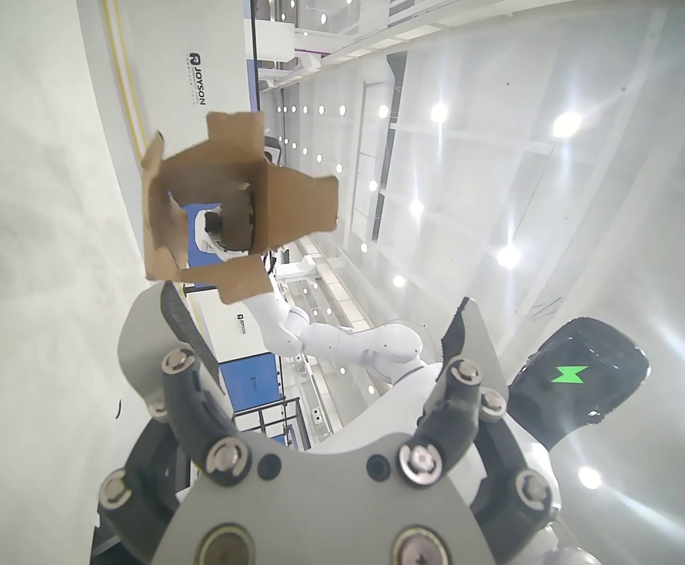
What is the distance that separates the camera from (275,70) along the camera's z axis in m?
5.940

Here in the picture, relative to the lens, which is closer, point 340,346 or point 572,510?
point 340,346

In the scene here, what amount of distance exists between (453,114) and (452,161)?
702mm

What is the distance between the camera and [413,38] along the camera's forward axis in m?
3.964

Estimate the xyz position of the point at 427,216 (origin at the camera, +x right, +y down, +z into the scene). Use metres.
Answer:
(1.843, -1.287, 4.655)

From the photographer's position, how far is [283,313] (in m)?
0.601

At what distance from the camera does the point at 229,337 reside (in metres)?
4.048

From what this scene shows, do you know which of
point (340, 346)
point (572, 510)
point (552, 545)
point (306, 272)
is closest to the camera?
point (552, 545)

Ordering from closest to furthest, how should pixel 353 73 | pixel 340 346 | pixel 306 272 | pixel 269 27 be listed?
pixel 340 346 → pixel 269 27 → pixel 353 73 → pixel 306 272

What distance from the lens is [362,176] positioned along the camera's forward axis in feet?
19.620

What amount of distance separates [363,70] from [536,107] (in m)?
3.721

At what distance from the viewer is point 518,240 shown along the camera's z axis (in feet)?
11.686

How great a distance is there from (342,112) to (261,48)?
2242 mm

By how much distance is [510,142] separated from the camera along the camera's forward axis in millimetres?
3306

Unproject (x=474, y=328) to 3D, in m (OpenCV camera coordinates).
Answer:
(0.058, 0.016, 0.099)

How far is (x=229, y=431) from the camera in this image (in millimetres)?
70

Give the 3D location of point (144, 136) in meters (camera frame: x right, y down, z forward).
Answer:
(-1.740, -1.436, 2.329)

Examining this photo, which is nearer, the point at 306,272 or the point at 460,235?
the point at 460,235

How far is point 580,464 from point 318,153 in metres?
8.191

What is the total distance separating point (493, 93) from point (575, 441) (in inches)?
188.64

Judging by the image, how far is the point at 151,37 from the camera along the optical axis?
194.4 cm

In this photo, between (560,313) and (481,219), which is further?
(481,219)

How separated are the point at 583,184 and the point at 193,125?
4.363 metres
